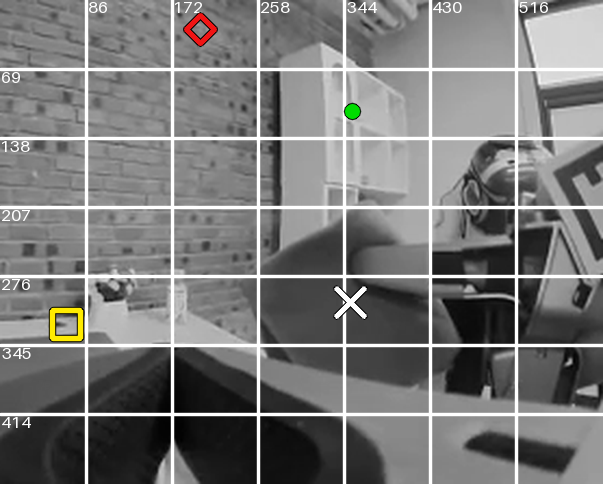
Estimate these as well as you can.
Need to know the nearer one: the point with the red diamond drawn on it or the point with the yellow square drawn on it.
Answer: the point with the yellow square drawn on it
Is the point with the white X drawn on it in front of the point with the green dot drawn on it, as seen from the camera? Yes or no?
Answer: yes
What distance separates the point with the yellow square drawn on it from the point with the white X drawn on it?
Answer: approximately 96.8 cm
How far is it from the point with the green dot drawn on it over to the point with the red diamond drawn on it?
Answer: approximately 84.7 cm
